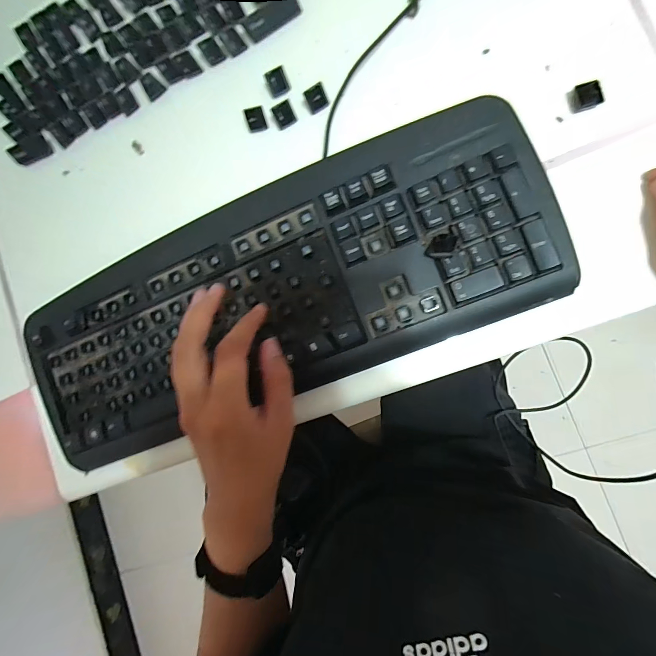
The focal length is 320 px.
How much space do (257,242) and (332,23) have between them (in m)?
0.202

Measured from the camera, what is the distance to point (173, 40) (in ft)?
0.955

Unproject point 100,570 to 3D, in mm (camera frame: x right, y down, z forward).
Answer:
(-719, 765, 1020)

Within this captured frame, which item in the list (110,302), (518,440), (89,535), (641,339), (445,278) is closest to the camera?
(445,278)

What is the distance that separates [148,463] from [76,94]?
352 mm

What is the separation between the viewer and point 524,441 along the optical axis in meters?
0.453

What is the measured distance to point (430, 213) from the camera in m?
0.232

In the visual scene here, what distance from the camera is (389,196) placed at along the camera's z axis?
0.239m

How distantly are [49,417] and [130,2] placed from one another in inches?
15.50

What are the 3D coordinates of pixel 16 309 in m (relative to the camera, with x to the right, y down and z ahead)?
(-0.318, -0.019, 0.329)

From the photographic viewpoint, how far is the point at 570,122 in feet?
0.783

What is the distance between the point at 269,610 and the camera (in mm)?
282

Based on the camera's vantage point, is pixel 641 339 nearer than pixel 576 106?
No

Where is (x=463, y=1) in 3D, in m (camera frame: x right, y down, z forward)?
(0.106, -0.257, 0.253)

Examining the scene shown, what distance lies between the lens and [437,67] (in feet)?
0.846

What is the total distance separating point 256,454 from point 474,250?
20.2 cm

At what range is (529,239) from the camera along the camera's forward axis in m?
0.221

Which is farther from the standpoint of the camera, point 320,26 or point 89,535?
point 89,535

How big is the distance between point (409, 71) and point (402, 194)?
0.368 ft

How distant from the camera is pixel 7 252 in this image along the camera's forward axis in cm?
34.1

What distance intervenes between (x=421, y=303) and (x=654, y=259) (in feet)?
0.531

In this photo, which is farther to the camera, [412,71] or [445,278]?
[412,71]

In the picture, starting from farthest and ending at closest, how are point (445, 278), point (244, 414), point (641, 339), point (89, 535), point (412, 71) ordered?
point (89, 535)
point (641, 339)
point (412, 71)
point (445, 278)
point (244, 414)
